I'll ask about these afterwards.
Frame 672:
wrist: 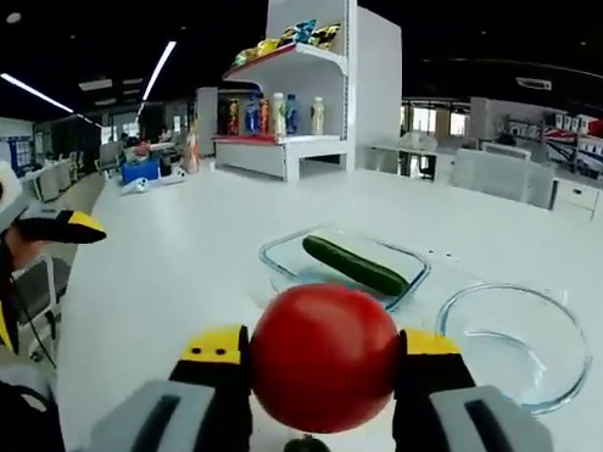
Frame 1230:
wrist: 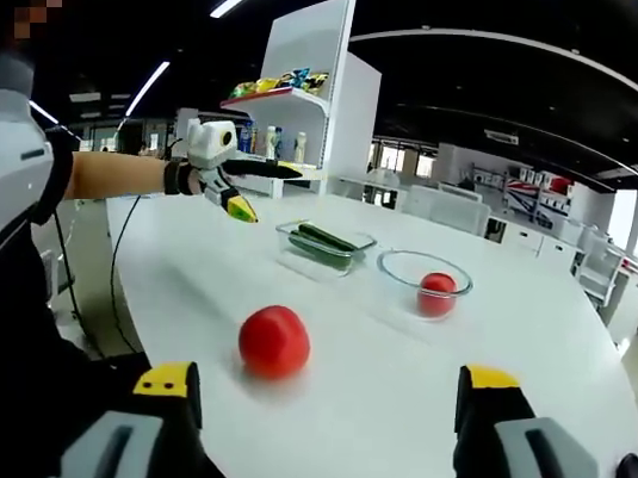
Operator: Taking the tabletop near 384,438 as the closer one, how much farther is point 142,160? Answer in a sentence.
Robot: The depth gap between the tabletop near 384,438 and the farther point 142,160 is 17.1 centimeters.
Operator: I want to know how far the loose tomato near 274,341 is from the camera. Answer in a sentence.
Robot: In this image, the depth of the loose tomato near 274,341 is roughly 21.8 centimeters.
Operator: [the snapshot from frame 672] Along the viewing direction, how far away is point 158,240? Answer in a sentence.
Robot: The camera's distance to point 158,240 comes out to 50.3 centimeters.
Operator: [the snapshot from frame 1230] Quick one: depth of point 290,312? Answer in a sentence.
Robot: Measured from the camera, point 290,312 is 25.0 centimeters away.
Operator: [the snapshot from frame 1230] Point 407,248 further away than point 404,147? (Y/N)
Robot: N
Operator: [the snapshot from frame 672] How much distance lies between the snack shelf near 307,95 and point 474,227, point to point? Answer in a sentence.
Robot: Measured point to point, the snack shelf near 307,95 and point 474,227 are 100.5 centimeters apart.
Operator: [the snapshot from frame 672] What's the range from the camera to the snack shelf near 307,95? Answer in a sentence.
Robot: The snack shelf near 307,95 sits 116.4 centimeters from the camera.
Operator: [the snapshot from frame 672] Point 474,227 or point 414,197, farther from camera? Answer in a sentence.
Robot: Measured from the camera, the farther of point 474,227 and point 414,197 is point 414,197.
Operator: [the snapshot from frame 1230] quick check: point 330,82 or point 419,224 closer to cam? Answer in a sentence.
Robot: Of point 330,82 and point 419,224, the shallower in depth is point 419,224.
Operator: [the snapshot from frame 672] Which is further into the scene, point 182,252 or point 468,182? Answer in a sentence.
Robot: Comparing point 182,252 with point 468,182, the object at greater depth is point 468,182.
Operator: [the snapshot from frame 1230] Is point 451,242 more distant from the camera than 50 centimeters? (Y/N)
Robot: Y
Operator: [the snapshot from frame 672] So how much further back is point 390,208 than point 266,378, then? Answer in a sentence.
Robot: From the camera, point 390,208 is more distant than point 266,378 by 57.5 centimeters.
